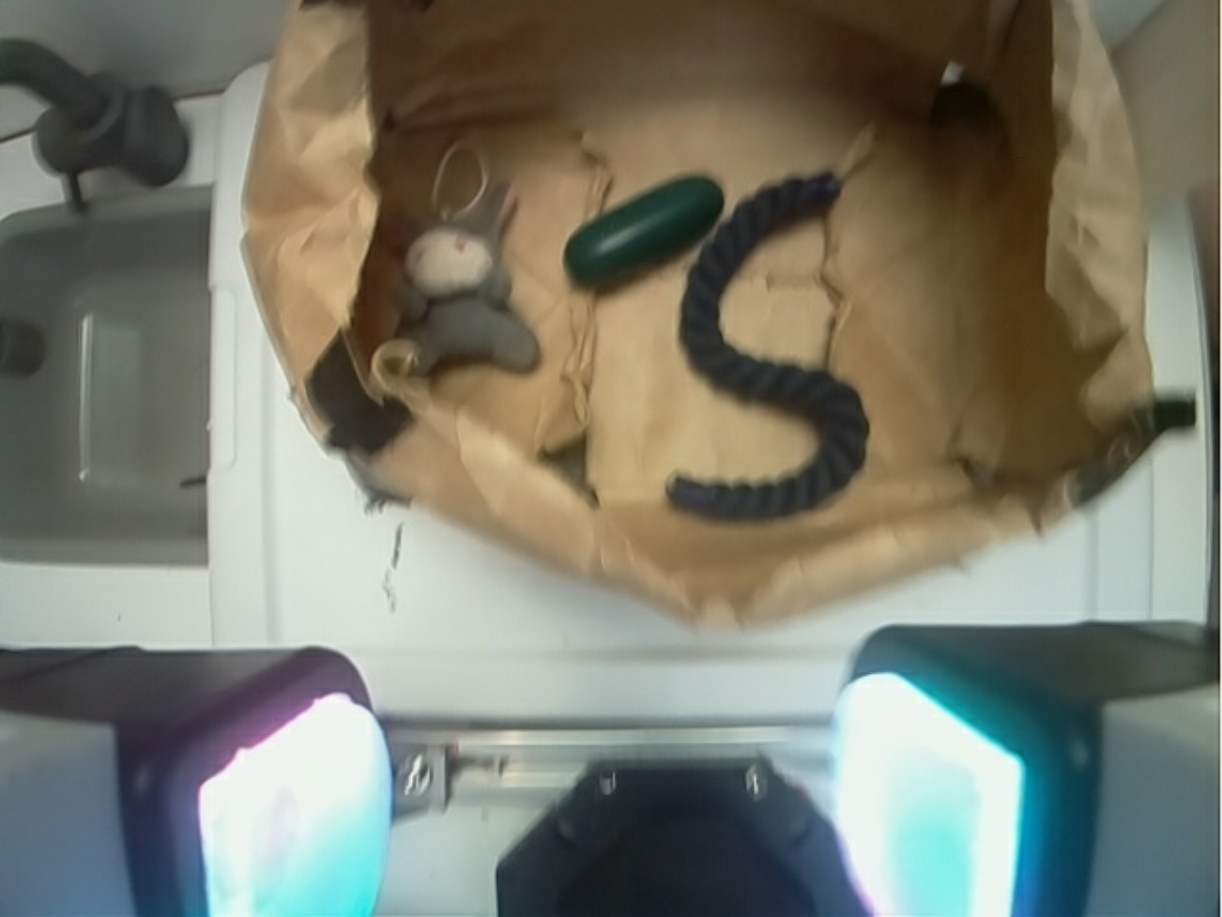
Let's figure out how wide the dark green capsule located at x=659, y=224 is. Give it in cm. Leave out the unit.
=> 2.6
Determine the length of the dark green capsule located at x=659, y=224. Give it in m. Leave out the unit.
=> 0.070
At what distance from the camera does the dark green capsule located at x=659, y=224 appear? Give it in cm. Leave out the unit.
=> 24.3
